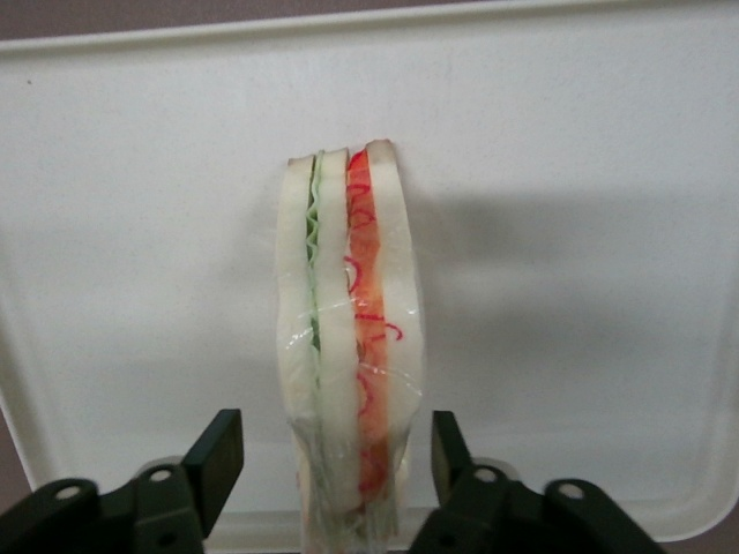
distance camera to the sandwich near x=349, y=347: 0.147 meters
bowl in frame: no
nearest to cam (the spot at x=124, y=366|the spot at x=383, y=301): the spot at x=383, y=301
